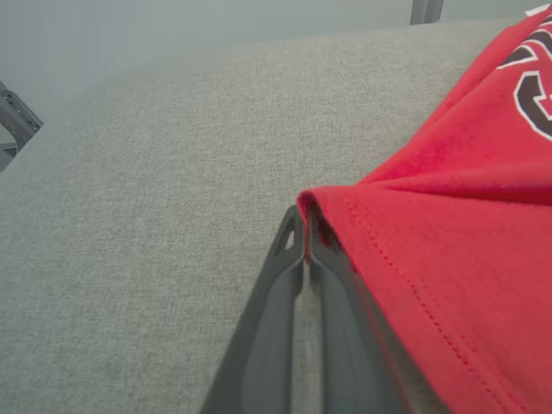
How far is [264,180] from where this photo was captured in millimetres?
169

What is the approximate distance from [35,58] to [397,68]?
81.5 cm

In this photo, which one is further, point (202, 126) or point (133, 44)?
point (133, 44)

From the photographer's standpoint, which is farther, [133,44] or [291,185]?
[133,44]

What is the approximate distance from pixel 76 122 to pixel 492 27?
0.41 meters

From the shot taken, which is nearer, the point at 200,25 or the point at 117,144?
the point at 117,144

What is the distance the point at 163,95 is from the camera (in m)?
0.26

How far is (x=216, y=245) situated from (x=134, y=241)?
0.163 feet

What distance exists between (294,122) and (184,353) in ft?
0.50

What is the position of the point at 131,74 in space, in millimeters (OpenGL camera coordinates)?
(-166, 152, -323)

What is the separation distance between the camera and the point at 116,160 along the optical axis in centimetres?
21.2

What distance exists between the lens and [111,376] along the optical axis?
0.406ft

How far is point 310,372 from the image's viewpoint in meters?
0.11

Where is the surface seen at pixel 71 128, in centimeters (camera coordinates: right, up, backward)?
(-19.1, 7.4, -26.7)

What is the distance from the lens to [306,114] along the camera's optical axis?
0.20 metres

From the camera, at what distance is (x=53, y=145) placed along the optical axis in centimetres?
25.6

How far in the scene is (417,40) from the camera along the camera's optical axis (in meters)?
0.25

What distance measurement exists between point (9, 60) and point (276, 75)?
30.50 inches

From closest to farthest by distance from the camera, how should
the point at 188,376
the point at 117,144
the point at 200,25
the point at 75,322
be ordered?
the point at 188,376
the point at 75,322
the point at 117,144
the point at 200,25

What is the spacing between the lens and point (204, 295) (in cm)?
13.5

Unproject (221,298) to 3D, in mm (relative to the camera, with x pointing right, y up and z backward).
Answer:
(-25, -42, -133)

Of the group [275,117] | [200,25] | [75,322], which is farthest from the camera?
[200,25]

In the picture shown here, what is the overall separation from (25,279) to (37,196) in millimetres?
72
